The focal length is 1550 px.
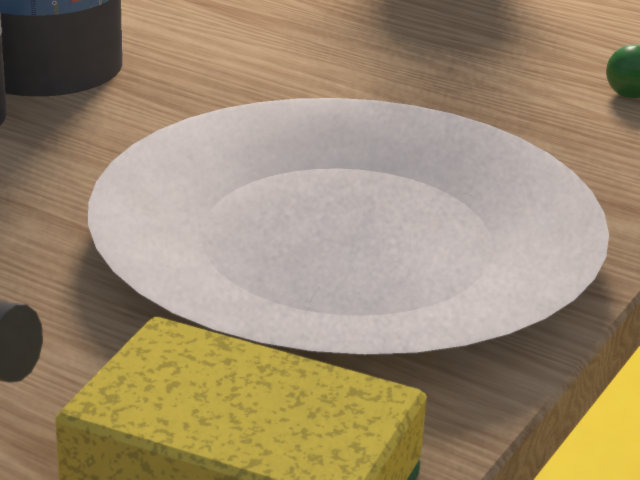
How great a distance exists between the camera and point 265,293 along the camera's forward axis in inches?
22.38

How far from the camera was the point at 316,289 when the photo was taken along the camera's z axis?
572 millimetres

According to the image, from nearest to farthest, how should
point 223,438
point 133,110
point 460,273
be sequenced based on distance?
point 223,438 < point 460,273 < point 133,110

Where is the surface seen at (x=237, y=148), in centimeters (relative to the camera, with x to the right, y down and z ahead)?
(-3.5, -3.9, 65.4)

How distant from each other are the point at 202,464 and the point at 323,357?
0.11 m

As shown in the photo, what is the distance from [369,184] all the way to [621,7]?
0.873 ft

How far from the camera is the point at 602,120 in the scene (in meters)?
0.72

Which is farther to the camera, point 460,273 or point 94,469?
point 460,273

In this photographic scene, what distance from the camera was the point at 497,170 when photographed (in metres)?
0.65

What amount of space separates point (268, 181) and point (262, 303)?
0.10 m

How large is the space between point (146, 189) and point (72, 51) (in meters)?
0.12

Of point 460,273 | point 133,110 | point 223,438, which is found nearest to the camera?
point 223,438

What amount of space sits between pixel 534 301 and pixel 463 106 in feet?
0.64

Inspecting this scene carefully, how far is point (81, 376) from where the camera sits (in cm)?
52.6

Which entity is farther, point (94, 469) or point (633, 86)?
point (633, 86)

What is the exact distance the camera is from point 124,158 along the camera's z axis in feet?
2.06

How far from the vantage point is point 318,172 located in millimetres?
653

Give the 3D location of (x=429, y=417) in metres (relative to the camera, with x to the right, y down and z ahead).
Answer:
(0.036, 0.059, 0.514)

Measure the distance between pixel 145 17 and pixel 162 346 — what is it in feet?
1.16

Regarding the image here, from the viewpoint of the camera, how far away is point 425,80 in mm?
749

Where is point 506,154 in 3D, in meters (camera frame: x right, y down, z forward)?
(0.079, -0.036, 0.652)

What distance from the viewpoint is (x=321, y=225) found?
2.014ft
